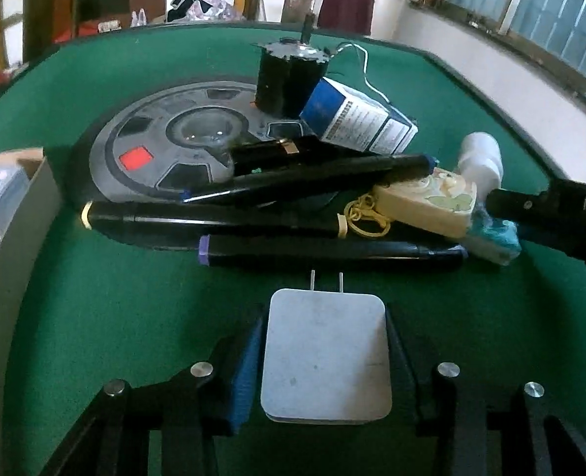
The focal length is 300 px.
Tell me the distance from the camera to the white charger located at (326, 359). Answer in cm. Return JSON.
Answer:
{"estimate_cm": 9.6}
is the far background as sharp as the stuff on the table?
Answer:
No, the far background looks blurrier than the objects on the table.
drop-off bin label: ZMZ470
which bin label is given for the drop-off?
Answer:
ZMZ470
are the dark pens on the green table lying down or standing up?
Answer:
Lying down
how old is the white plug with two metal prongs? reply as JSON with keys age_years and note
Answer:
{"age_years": null, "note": "can't tell the age from a photo"}
